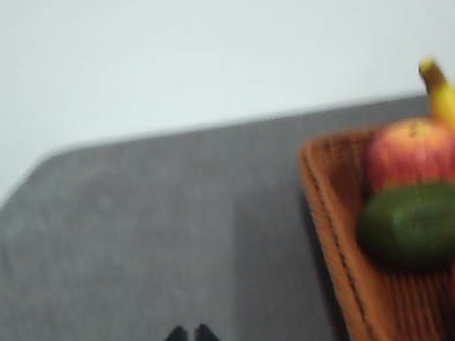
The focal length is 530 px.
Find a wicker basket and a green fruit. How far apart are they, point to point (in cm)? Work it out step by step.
Wicker basket: pixel (386, 294), depth: about 32.3 cm
Green fruit: pixel (412, 228), depth: about 31.8 cm
Gap in the image plane: about 4.3 cm
Depth gap = 32.3 - 31.8 = 0.5 cm
Straight-line distance = sqrt(gap in the image plane^2 + depth gap^2) = sqrt(4.3^2 + 0.5^2) = 4.3 cm
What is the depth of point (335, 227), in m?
0.31
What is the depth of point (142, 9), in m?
0.67
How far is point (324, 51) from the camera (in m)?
0.68
